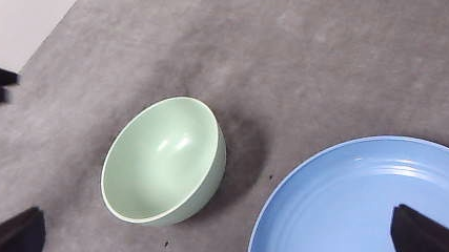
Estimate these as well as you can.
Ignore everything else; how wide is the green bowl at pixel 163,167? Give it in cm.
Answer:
Around 13.3 cm
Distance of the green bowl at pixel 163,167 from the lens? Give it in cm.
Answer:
Around 51.8 cm
